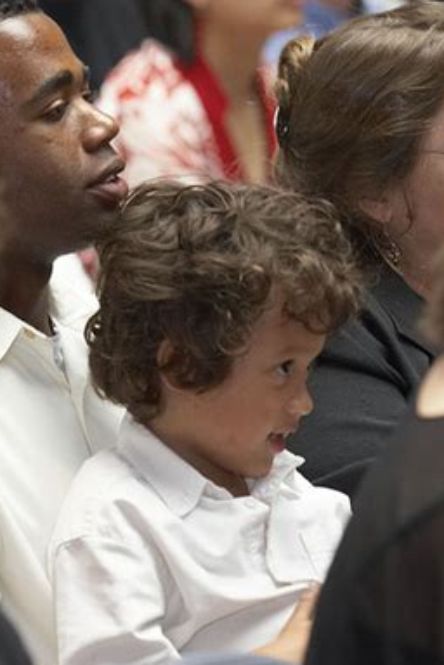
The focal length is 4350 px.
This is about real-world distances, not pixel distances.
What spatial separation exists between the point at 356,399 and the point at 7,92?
20.2 inches

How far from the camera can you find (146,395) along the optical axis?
180 inches

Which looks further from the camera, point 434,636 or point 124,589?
point 124,589

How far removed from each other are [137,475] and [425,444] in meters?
1.24

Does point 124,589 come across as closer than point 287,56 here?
Yes

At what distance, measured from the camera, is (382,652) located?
322cm

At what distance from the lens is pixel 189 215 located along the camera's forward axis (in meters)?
4.61

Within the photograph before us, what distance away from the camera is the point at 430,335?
3.52m

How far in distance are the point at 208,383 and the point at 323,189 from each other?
52 centimetres

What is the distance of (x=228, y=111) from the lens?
7698 mm

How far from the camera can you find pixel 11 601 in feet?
14.8

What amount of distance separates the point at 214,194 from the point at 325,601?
1.38 metres

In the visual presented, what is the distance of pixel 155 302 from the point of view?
454 centimetres

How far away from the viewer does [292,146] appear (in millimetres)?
5020

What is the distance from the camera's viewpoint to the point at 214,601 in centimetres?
438

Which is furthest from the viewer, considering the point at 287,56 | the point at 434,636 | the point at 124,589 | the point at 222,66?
the point at 222,66

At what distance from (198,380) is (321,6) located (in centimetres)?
461

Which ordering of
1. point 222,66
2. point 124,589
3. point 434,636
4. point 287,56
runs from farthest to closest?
point 222,66
point 287,56
point 124,589
point 434,636

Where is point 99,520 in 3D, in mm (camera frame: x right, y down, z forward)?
(-123, 189, 4375)

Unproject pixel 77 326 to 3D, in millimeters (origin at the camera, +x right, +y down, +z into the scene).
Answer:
(-166, -7, 4990)

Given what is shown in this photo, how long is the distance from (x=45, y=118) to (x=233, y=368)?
45 cm

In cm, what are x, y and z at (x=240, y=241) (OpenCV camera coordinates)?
(2, -9, 454)

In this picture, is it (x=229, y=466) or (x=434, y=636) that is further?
(x=229, y=466)
